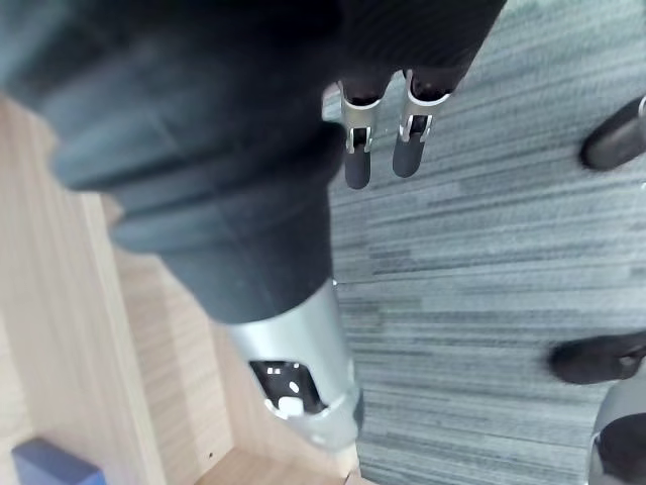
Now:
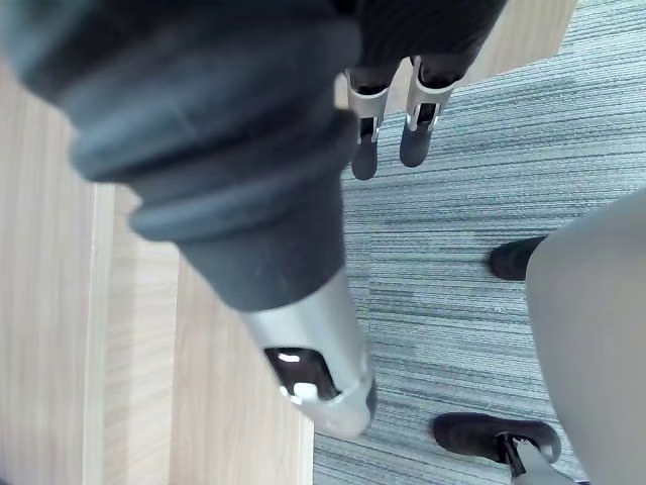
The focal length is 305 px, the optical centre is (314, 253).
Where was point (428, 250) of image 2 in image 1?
[417, 208]
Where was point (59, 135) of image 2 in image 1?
[53, 197]
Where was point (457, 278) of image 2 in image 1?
[449, 230]
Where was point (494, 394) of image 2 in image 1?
[500, 331]
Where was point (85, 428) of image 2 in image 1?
[137, 422]
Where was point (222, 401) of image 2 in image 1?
hidden
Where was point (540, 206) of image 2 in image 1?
[520, 142]
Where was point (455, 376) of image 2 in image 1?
[461, 320]
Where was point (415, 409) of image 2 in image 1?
[430, 355]
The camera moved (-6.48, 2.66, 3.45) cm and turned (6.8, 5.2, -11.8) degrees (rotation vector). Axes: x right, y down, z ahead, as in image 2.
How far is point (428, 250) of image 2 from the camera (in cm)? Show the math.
In image 1: (417, 208)
Lens distortion: small
Without the rotation = (417, 208) rotated by (-6.8, -5.2, 11.8) degrees = (390, 263)
Disparity in x = 390 - 428 = -38 px
Pixels from centre = 390 - 314 = 76 px
Depth = (focal length * move right - pixels from centre * move ahead) / disparity = (305 * (-6.48) - 76 * 3.45) / (-38) = (-1976.4 - 262.2) / (-38) = -2238.6 / (-38) = 58.9 cm
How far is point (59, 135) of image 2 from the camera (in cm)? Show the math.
In image 1: (53, 197)
Lens distortion: small
Without the rotation = (53, 197) rotated by (-6.8, -5.2, 11.8) degrees = (24, 173)
Disparity in y = 173 - 135 = 38 px
Pixels from centre = 173 - 253 = -80 px
Depth = (focal length * move down - pixels from centre * move ahead) / disparity = (305 * 2.66 - (-80) * 3.45) / 38 = (811.3 - (-276)) / 38 = 1087.3 / 38 = 28.6 cm
